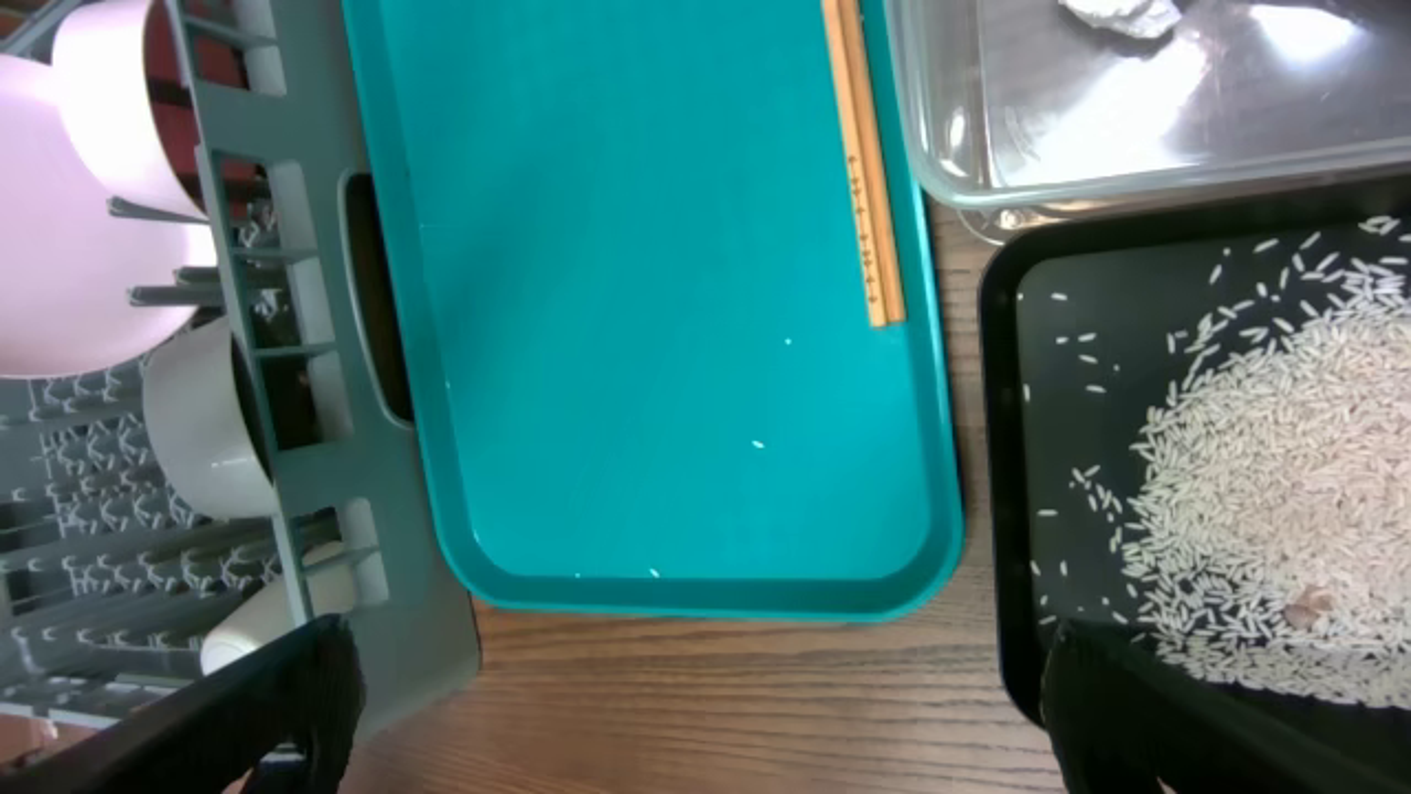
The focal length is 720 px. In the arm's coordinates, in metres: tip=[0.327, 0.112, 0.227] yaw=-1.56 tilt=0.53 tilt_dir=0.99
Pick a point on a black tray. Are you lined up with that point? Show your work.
Black tray: at (1129, 263)
Where the gripper would land: (936, 412)
Offset right in the picture: about 0.066 m
Offset up in the picture: about 0.059 m
Picture right, in the arm's axes = (cos(yaw), sin(yaw)) = (cos(-1.56), sin(-1.56)) = (0.011, -1.000)
Picture up, in the arm's axes = (-sin(yaw), cos(yaw)) = (1.000, 0.011)
Move = offset right * picture right + offset up * picture up = 0.066 * (0.011, -1.000) + 0.059 * (1.000, 0.011) = (0.060, -0.065) m
New position = tip + move = (0.327, 0.112) + (0.060, -0.065) = (0.387, 0.047) m
Distance to move = sqrt(0.060^2 + (-0.065)^2) = 0.088 m
Lined up (within 0.02 m)? 0.088 >= 0.02, so no
